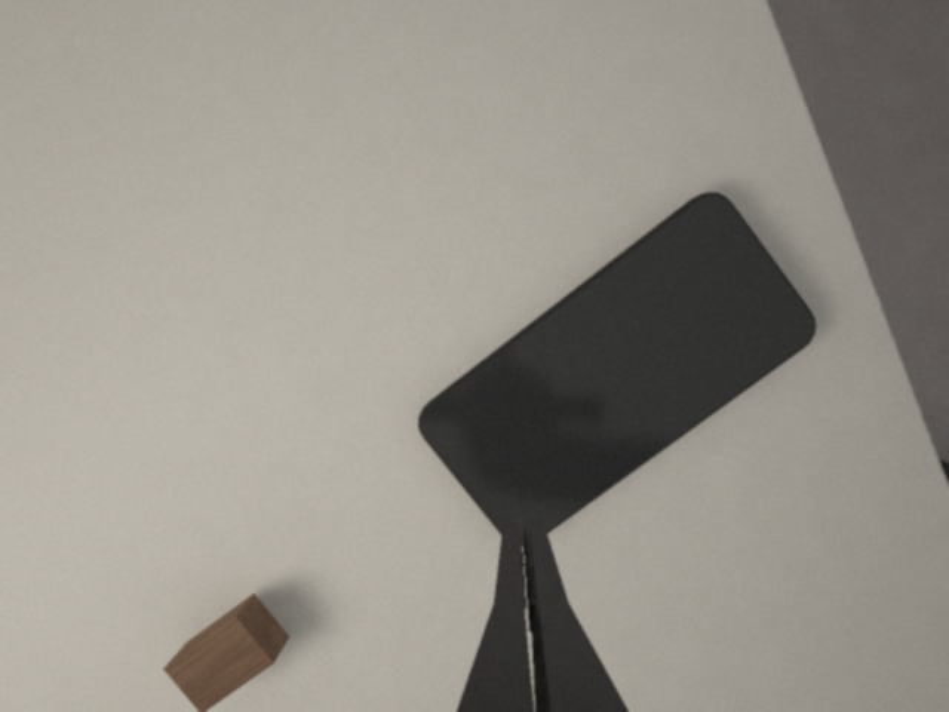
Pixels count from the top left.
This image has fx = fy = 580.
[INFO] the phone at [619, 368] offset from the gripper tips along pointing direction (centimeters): 11
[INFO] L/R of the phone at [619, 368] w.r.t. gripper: right
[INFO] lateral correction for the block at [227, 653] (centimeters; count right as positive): -12
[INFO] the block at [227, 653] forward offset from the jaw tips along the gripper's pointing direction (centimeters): 4
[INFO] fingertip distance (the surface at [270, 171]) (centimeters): 19
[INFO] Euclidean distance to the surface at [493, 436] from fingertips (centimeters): 11
